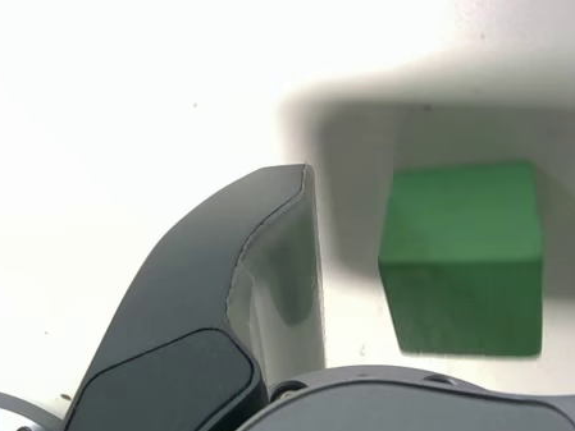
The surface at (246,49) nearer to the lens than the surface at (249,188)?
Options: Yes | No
No
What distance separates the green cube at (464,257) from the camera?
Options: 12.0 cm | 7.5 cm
12.0 cm
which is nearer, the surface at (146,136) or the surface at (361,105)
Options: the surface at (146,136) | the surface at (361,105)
the surface at (361,105)
